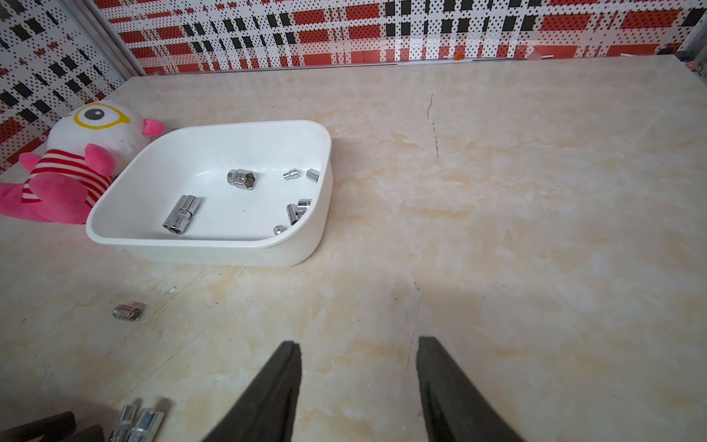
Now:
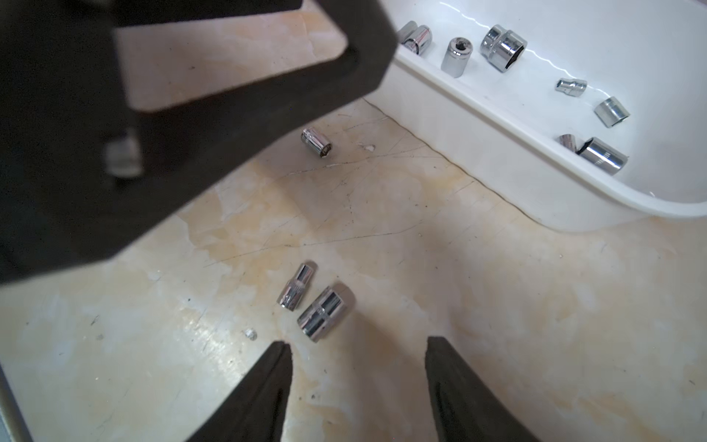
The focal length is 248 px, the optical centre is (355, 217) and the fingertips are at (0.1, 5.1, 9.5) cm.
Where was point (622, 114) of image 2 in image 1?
[316, 173]
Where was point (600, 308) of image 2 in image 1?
[337, 292]
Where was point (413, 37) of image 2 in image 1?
[182, 207]
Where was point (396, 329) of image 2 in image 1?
[208, 403]
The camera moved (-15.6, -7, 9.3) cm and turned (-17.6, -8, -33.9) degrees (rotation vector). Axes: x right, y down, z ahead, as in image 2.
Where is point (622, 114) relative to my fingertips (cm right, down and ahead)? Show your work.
Same point in image 1: (316, 173)
Lens distortion: small
Without the rotation = (316, 173) rotated by (17.6, 8, 33.9) degrees = (405, 86)
Shift in x = 405 − 622 = -217 px
Pixels from centre = 405 − 355 = 50 px
Depth = (focal length × move right − pixels from centre × move ahead) / shift = (248 × (-15.6) − 50 × 9.3) / (-217) = (-3868.8 − 465) / (-217) = -4333.8 / (-217) = 20.0 cm
Right of the camera ≈ 21.7 cm
Down from the camera ≈ -7.8 cm
Offset = (right, down, depth) − fingertips = (21.7, -7.8, 20.0) − (0.1, 5.1, 9.5) = (21.6, -12.9, 10.5) cm
Would closing now pinch that exact spot? no
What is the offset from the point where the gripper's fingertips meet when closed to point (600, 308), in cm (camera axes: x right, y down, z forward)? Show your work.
Same point in image 1: (337, 292)
Lens distortion: small
Without the rotation = (337, 292) rotated by (17.6, 8, 33.9) degrees = (354, 206)
Shift in x = 354 − 600 = -246 px
Pixels from centre = 354 − 355 = -1 px
Depth = (focal length × move right − pixels from centre × move ahead) / shift = (248 × (-15.6) − (-1) × 9.3) / (-246) = (-3868.8 − (-9.3)) / (-246) = -3859.5 / (-246) = 15.7 cm
Right of the camera ≈ 15.5 cm
Down from the camera ≈ 5.4 cm
Offset = (right, down, depth) − fingertips = (15.5, 5.4, 15.7) − (0.1, 5.1, 9.5) = (15.4, 0.3, 6.2) cm
Would closing now pinch that exact spot? no
